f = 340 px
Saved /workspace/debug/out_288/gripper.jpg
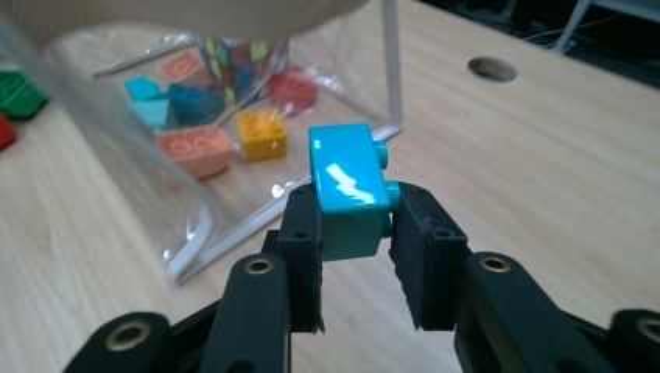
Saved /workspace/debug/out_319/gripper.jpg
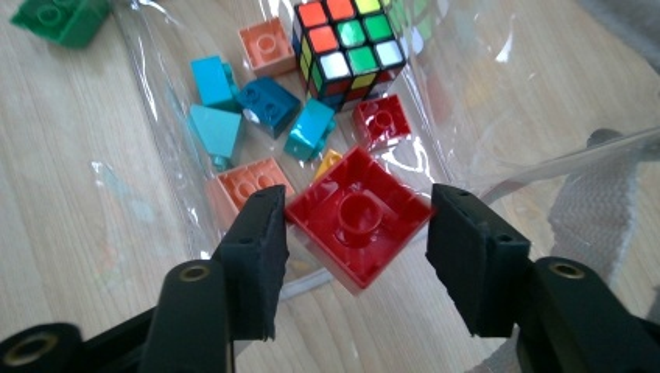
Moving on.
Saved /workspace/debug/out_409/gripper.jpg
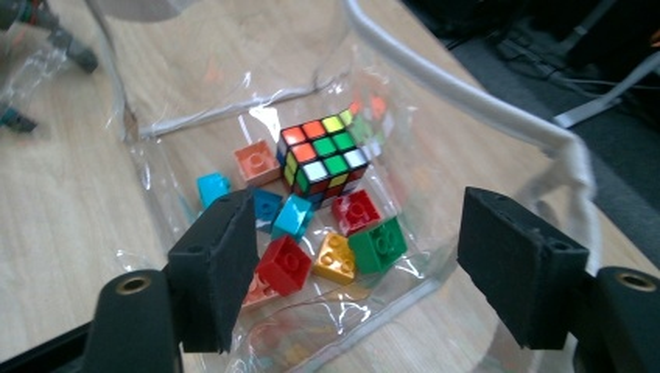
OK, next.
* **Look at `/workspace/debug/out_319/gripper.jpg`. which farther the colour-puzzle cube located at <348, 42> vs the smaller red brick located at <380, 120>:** the smaller red brick
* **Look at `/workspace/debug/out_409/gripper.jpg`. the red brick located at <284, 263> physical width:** 37 mm
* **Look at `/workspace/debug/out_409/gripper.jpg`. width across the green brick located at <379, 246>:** 41 mm
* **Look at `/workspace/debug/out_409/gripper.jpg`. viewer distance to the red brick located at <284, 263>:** 243 mm
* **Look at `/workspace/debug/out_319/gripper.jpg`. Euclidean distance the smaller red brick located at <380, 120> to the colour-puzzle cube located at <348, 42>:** 63 mm
